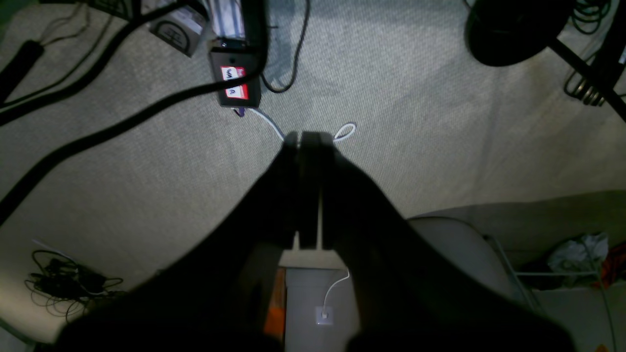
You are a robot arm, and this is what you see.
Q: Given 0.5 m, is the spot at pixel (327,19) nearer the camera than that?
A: Yes.
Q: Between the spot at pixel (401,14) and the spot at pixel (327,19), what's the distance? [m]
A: 0.076 m.
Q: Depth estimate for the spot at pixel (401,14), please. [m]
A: 0.273 m.
